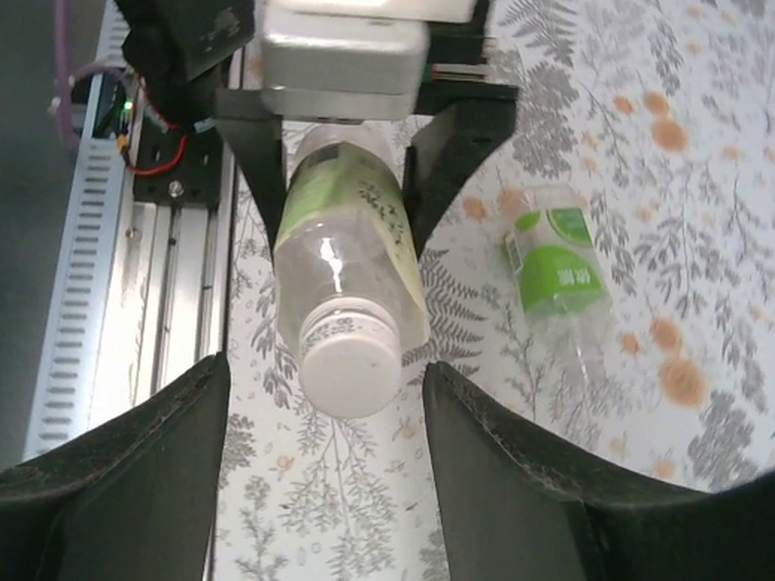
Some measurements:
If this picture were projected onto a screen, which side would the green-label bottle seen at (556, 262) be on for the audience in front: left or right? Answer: right
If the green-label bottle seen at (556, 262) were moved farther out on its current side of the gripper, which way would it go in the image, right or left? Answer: right
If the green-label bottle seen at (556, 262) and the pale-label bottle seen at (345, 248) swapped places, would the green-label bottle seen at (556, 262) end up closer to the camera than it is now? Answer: yes
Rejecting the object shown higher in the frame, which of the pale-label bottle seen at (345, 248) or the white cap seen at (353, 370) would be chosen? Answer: the white cap
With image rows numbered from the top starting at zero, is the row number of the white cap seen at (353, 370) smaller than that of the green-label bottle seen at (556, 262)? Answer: no
